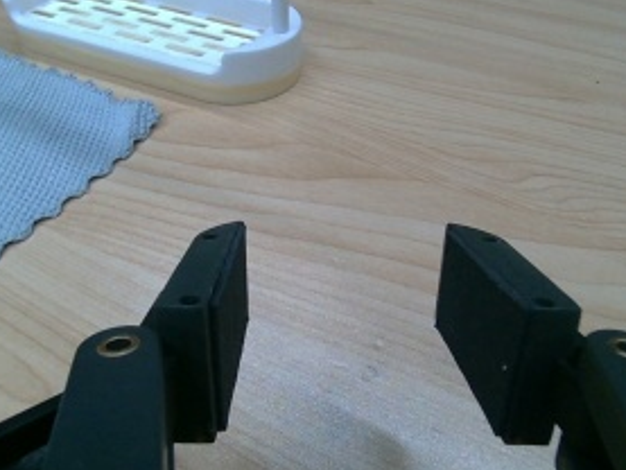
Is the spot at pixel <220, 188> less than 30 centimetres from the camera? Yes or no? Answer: yes
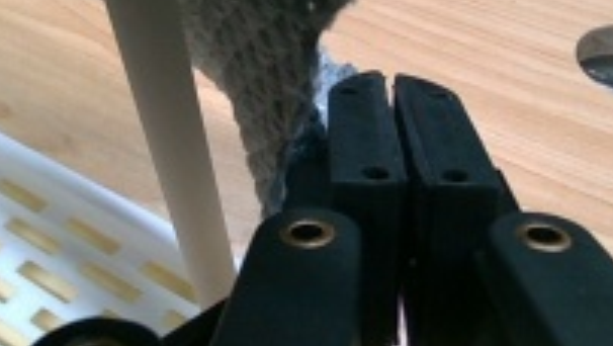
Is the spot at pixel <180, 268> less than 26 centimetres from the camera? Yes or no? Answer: yes
